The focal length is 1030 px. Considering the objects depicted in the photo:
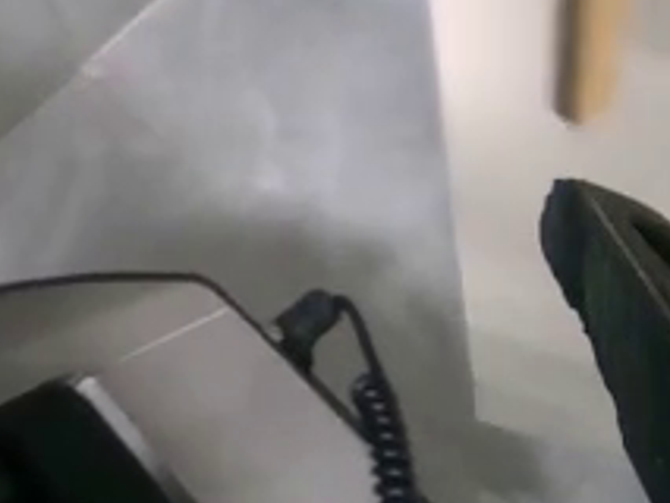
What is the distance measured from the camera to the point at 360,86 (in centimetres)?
89.6

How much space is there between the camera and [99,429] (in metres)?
0.707

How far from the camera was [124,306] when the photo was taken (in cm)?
74.0

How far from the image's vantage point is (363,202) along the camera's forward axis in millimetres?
862

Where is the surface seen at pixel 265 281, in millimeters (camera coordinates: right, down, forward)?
(-57, 24, 859)

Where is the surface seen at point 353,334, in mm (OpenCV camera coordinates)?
(12, 64, 822)

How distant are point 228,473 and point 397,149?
0.304 m

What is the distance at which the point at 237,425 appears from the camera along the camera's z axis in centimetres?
73.0

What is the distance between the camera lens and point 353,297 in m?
0.839

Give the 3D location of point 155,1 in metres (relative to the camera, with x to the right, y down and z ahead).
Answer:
(-0.167, -0.236, 0.965)

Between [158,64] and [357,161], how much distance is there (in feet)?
0.701

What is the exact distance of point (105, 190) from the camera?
91.8 cm

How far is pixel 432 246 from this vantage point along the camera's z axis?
841 millimetres

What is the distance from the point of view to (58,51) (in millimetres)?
928
